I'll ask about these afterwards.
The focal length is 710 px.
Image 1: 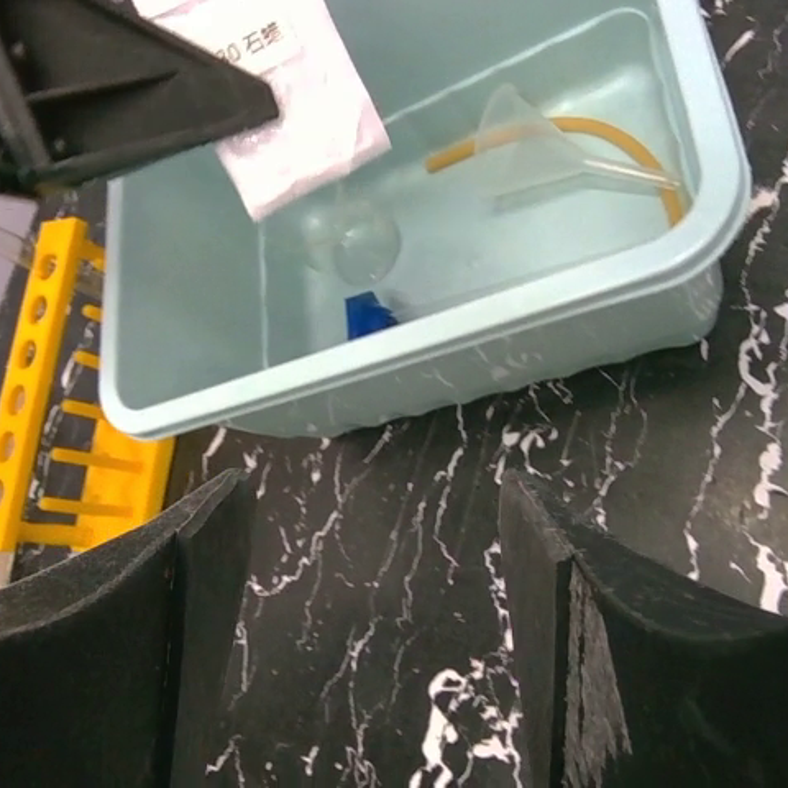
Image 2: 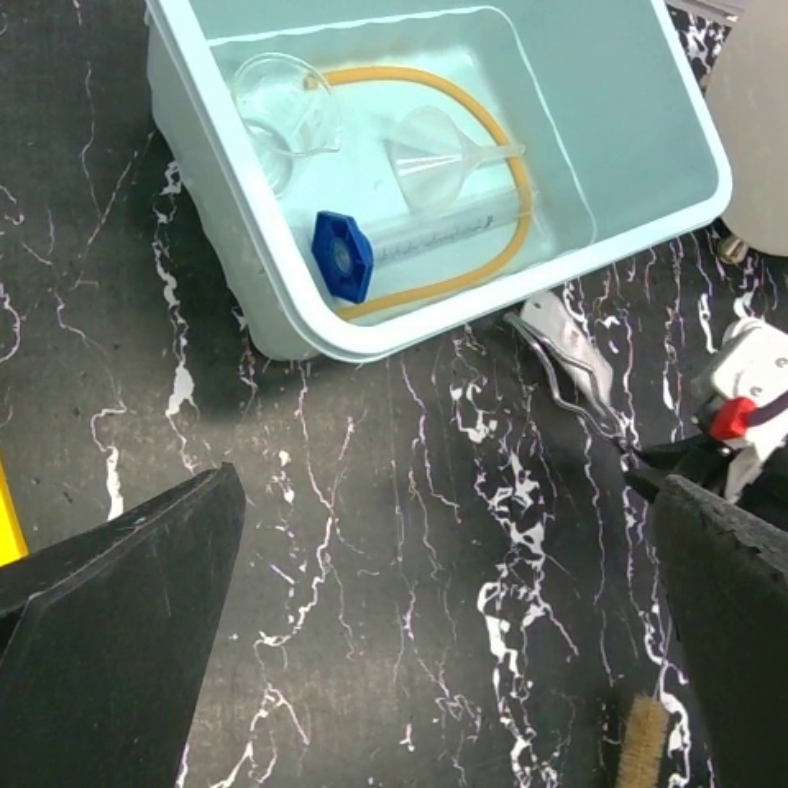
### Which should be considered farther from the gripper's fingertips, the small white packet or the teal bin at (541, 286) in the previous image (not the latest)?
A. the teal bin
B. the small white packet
B

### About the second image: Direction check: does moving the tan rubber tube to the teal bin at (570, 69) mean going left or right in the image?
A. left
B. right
B

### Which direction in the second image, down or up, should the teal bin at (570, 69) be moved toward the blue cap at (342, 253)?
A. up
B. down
B

